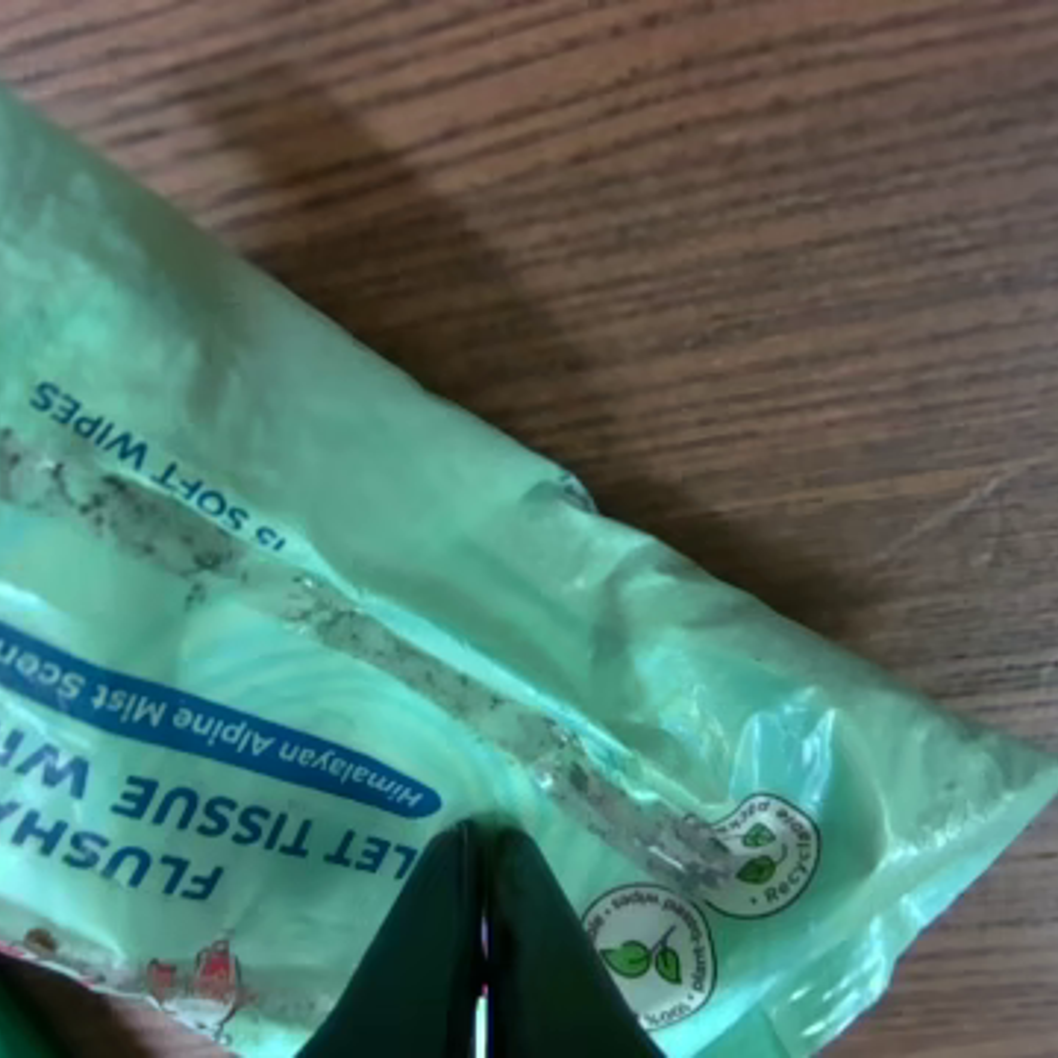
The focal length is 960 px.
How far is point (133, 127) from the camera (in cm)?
10.4
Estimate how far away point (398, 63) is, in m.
0.10
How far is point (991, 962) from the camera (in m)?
0.12
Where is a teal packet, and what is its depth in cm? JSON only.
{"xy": [248, 627], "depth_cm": 8.7}
